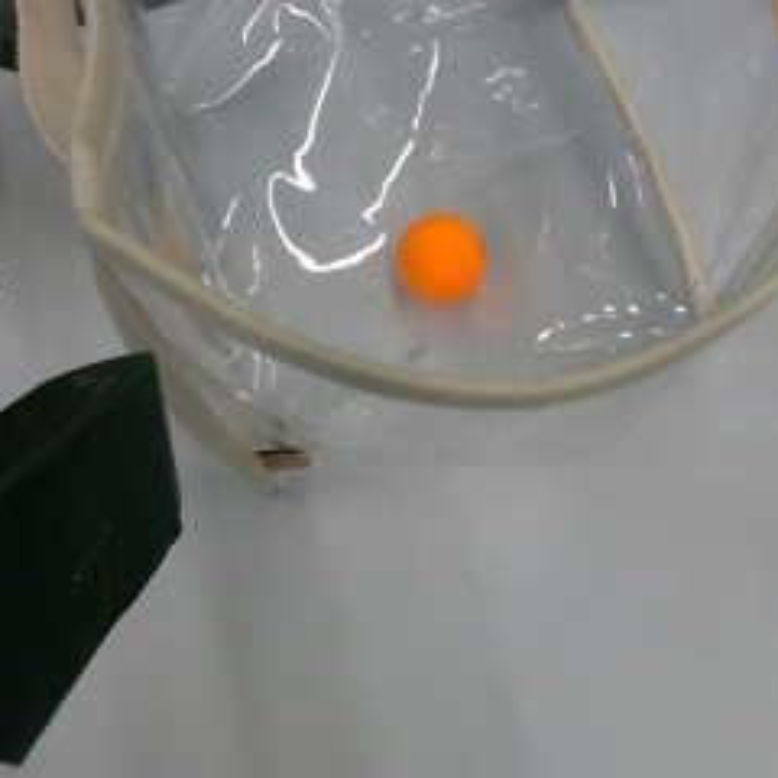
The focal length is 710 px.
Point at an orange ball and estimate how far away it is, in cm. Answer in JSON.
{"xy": [442, 260], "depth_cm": 32.0}
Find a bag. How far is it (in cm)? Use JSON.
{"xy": [633, 144], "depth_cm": 36.1}
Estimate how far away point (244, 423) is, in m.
0.240
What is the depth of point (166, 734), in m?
0.295
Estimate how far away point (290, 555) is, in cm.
31.3
